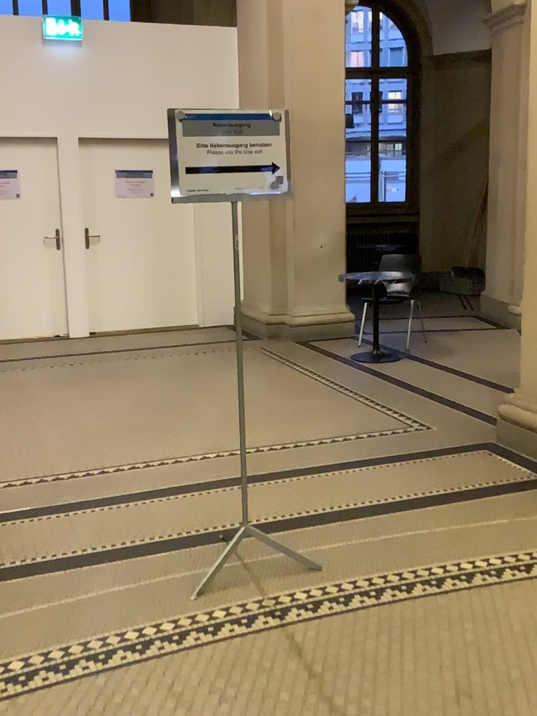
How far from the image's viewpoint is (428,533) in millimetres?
3586

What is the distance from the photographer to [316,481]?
13.9 feet

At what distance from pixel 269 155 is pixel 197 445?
2185 millimetres

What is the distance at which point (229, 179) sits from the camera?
3.06 metres

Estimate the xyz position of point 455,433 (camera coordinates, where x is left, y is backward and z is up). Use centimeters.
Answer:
(-108, -489, -43)

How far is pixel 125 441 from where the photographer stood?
16.1 ft

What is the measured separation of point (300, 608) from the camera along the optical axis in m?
2.99

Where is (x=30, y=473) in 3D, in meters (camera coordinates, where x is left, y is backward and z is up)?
(1.23, -4.41, -0.59)

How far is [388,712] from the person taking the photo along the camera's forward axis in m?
2.41

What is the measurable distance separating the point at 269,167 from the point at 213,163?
21 cm

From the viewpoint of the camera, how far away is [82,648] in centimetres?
276

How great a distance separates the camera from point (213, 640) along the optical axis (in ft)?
9.18

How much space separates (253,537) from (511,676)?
1.30m

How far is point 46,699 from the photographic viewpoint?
2494mm

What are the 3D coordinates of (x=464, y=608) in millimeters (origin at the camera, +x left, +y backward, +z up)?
(-674, -2968, -862)
